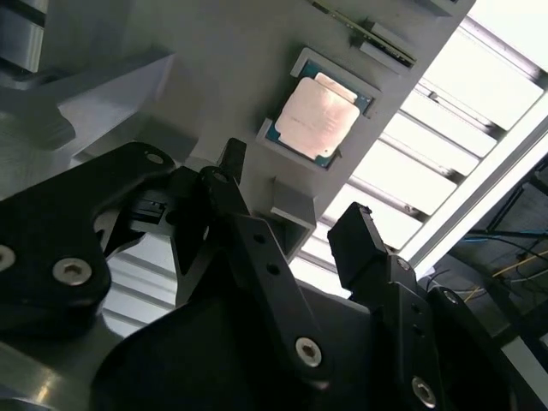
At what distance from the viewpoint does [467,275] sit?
1333mm

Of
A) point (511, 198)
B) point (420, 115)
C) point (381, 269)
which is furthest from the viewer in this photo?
point (511, 198)

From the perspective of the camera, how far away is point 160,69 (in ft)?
0.663

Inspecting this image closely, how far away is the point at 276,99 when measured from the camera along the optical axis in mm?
222

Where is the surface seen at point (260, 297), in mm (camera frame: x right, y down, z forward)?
(-2, 19, 70)

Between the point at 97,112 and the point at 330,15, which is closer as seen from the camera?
the point at 97,112

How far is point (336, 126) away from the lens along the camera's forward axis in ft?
0.700

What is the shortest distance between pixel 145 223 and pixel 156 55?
0.455ft

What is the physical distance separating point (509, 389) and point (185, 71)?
0.217m

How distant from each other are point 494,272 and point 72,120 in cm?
159.4

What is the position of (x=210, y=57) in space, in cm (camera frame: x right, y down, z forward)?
(-3.9, -9.1, 21.0)

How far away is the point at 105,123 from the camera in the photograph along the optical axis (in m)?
0.148

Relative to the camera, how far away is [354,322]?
8.5cm

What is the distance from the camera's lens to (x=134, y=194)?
93 millimetres

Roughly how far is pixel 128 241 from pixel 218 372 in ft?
0.170

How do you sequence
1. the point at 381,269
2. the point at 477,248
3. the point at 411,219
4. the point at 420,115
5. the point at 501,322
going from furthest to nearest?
the point at 501,322
the point at 477,248
the point at 411,219
the point at 420,115
the point at 381,269

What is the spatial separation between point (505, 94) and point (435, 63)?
5.5 centimetres

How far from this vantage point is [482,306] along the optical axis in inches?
57.29

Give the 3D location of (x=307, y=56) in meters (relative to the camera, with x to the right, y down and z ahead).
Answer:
(0.020, -0.085, 0.197)

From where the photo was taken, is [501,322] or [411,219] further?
[501,322]

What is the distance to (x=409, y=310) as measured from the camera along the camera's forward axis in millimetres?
89

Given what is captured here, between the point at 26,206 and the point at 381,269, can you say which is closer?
the point at 26,206

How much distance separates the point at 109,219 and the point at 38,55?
0.653 ft
